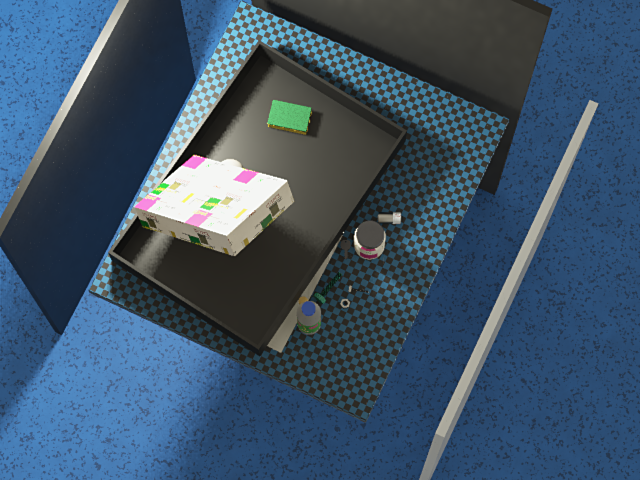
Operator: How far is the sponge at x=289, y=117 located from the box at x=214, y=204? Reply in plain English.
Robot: approx 0.35 meters
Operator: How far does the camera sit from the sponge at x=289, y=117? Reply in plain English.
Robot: I'd say 4.16 meters.
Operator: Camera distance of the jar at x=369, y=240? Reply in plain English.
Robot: I'd say 4.01 meters.
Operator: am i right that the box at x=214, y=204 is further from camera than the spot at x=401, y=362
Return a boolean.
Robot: false
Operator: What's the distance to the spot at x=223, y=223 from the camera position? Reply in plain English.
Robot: 3.85 meters.
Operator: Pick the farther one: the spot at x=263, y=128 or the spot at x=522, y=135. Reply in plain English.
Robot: It's the spot at x=522, y=135.
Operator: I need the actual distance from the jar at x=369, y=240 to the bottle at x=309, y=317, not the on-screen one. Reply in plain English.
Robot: approx 0.22 meters
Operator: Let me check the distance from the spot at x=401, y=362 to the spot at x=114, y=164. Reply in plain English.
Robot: Somewhere around 0.92 meters.
